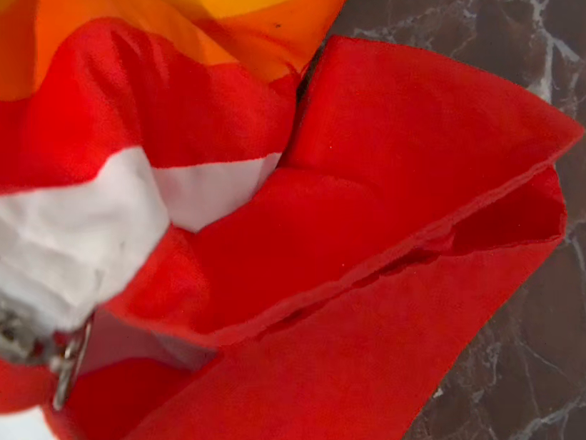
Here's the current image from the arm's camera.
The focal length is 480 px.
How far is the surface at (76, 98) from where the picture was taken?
100 mm

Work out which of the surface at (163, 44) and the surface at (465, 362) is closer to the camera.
the surface at (163, 44)

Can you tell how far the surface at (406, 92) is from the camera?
205 mm

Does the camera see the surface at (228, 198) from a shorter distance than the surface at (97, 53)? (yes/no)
no

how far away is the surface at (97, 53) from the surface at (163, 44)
31 mm

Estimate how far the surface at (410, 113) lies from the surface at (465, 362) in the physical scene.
158 mm

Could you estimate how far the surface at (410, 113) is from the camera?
202 mm

